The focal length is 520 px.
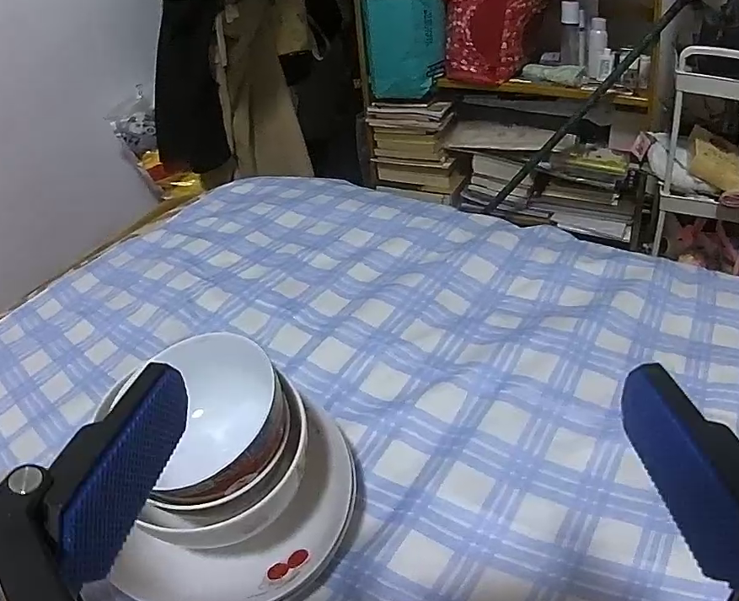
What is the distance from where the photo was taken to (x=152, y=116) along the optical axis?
47.00 inches

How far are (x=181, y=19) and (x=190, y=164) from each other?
0.36 m

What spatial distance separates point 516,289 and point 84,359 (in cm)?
41.4

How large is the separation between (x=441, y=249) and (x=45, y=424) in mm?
417

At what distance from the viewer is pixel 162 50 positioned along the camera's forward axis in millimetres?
1076

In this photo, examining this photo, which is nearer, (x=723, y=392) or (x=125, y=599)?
(x=125, y=599)

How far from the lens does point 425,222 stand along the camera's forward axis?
0.58m

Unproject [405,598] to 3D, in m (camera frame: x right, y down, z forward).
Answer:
(0.017, 0.170, 0.259)

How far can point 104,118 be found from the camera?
46.78 inches

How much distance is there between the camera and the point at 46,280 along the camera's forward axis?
1211mm

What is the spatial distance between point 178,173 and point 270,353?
99.6 cm

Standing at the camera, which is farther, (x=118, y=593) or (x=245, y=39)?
(x=245, y=39)

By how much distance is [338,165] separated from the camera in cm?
132.7

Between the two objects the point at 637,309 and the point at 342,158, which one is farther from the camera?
the point at 342,158

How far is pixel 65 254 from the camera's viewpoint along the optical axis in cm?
123.6

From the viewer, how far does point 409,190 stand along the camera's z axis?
1.27 metres

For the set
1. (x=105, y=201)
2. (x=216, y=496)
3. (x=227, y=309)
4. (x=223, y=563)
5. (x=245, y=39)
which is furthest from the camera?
(x=105, y=201)

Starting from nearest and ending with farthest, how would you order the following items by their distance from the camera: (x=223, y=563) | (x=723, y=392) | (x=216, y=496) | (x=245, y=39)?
1. (x=216, y=496)
2. (x=223, y=563)
3. (x=723, y=392)
4. (x=245, y=39)

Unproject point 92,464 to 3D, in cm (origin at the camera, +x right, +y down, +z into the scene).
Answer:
(-4.5, 2.8, 7.4)

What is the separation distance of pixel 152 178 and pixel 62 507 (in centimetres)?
133.5

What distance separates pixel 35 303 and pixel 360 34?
90.8 cm

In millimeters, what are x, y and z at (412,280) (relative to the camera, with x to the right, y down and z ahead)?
(40, -19, 485)

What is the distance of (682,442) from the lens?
0.252 ft
